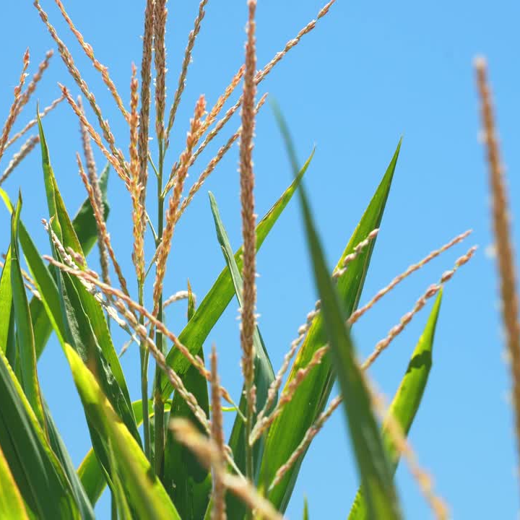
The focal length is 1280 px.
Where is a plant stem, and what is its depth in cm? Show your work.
Pixel: (159, 344)
Edges: (159, 474), (162, 139)
Apparent span = √((162 - 159)² + (474 - 139)²) = 335 px
Physical span ≈ 28.0 cm
Depth = focal length · physical span / apparent span = 1280 · 28.0 / 335 = 107.0 cm
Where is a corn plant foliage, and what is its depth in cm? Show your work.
Pixel: (311, 343)
Edges: (267, 496), (397, 146)
Apparent span = √((397 - 267)² + (496 - 146)²) = 373 px
Physical span ≈ 30.6 cm
Depth = focal length · physical span / apparent span = 1280 · 30.6 / 373 = 105.0 cm
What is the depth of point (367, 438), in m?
0.623
